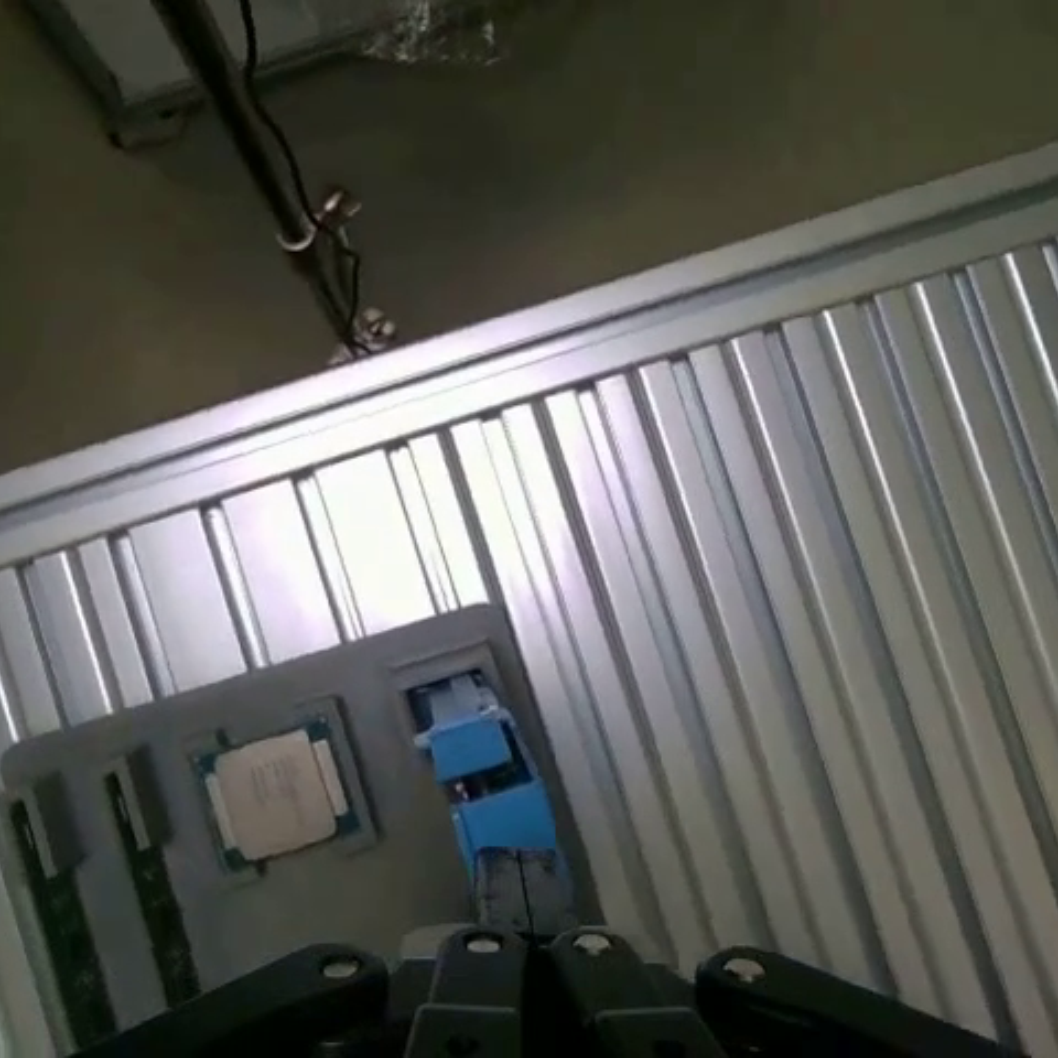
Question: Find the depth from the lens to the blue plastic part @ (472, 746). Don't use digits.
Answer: Eighteen centimetres

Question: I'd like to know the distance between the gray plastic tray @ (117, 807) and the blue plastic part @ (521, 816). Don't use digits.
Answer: Nineteen centimetres

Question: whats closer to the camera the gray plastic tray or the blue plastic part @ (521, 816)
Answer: The blue plastic part

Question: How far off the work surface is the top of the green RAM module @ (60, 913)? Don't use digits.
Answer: Three centimetres

